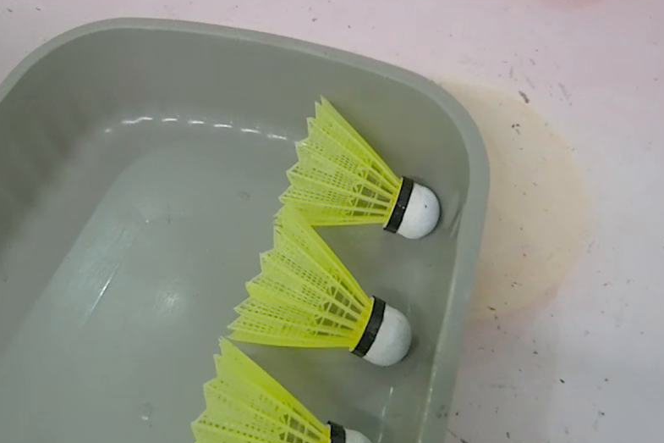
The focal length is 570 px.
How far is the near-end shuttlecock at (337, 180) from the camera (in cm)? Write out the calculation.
Physical span ≈ 7.0 cm
Edge pixels: (296, 144), (404, 237)
Span in pixels = √((404 − 296)² + (237 − 144)²) = 143 px
Depth = focal length × physical span / span in pixels = 570 × 7.0 / 143 = 27.9 cm
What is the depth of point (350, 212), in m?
0.279
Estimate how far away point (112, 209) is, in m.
0.328
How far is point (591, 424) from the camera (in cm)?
24.8
